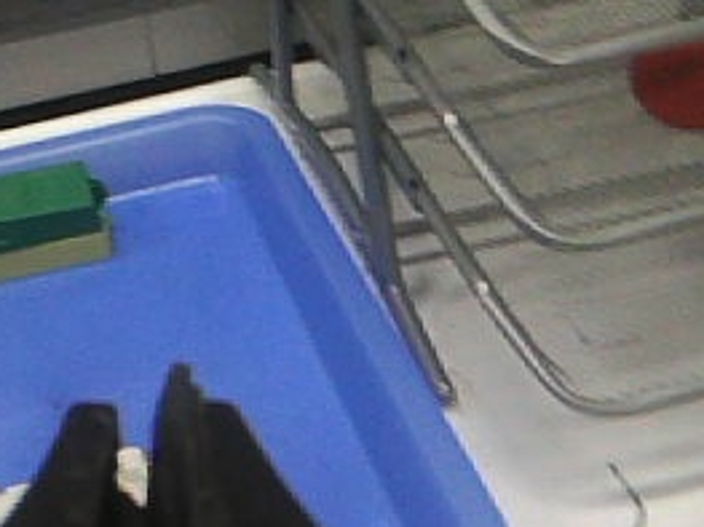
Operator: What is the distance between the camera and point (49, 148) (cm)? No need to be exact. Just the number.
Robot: 62
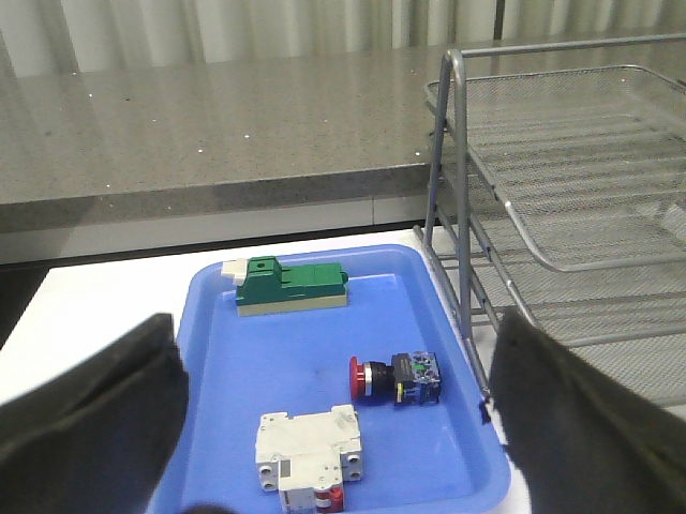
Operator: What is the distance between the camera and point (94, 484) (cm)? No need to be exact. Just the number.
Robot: 8
